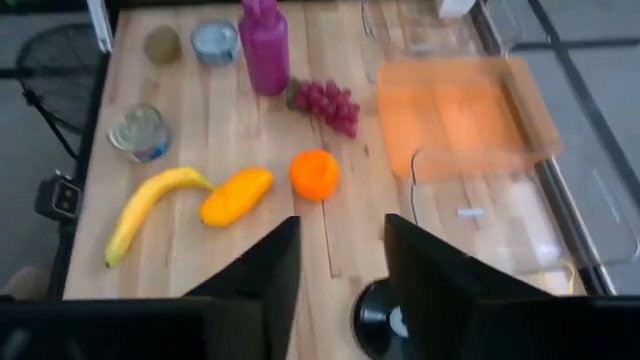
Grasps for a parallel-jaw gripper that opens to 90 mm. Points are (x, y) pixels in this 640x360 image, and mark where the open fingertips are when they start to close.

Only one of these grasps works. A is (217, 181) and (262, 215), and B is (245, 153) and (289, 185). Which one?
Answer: A

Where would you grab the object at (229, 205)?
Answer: [[218, 183], [258, 217]]

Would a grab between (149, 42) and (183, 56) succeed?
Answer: Yes

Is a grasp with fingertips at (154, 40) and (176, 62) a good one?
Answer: Yes

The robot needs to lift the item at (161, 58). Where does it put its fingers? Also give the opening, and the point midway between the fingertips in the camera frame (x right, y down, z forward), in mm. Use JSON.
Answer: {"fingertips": [[148, 64], [181, 37]], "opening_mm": 83, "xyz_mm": [-282, -235, 601]}

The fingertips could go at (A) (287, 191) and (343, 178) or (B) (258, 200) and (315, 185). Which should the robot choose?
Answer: A

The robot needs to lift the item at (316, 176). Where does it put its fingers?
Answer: [[283, 178], [343, 181]]

